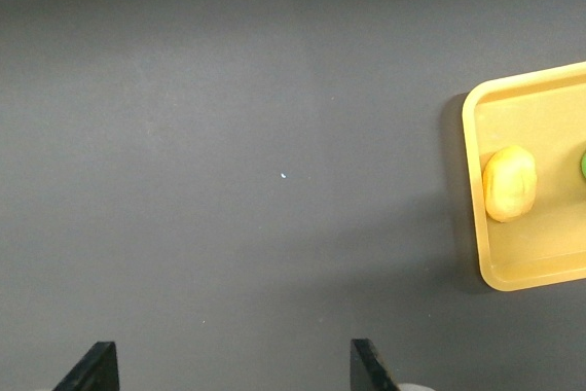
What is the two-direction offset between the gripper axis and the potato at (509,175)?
29.9 cm to the right / 8.2 cm up
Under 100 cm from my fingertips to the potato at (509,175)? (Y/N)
Y
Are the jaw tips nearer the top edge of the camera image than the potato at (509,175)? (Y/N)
N
